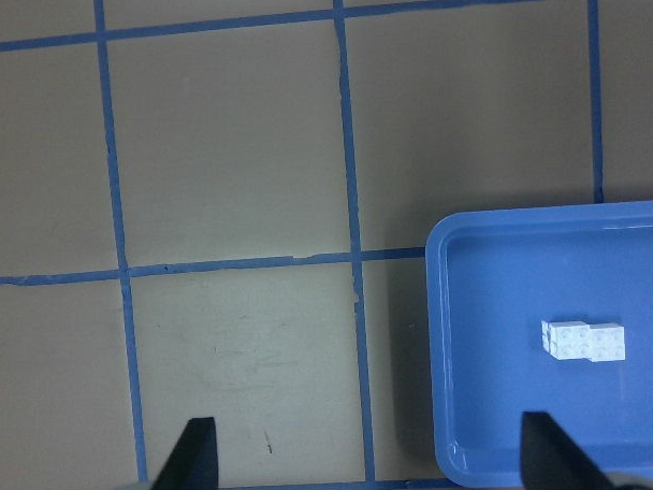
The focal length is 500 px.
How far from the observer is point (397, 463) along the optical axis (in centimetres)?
51.3

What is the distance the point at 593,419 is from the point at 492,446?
0.342ft

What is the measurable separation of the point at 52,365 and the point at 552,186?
54.7 cm

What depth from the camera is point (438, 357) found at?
0.47m

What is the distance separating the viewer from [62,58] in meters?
0.51

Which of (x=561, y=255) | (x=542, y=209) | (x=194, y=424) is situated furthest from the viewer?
(x=561, y=255)

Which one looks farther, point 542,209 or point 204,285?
point 204,285

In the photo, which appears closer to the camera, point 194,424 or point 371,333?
point 194,424

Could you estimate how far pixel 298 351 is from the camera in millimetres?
512

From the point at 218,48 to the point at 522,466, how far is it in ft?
1.54

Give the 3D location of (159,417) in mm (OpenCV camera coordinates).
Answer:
(-176, 182, 524)

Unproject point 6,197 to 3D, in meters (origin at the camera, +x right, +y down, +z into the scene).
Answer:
(-0.333, -0.050, 0.518)

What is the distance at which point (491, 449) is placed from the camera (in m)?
0.51

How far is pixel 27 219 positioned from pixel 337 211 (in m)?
0.32

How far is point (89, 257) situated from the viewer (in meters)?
0.52

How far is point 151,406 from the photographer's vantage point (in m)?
0.52

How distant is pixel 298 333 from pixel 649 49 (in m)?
0.44

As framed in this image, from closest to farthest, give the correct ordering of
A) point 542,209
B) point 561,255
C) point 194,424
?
point 194,424 → point 542,209 → point 561,255

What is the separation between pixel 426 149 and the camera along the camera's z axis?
49.5 cm

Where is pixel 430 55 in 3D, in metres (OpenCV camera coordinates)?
(0.101, -0.186, 0.489)

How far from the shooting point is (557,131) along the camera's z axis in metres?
0.49

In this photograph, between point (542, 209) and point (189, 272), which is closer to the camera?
point (542, 209)

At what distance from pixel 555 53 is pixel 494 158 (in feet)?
0.38
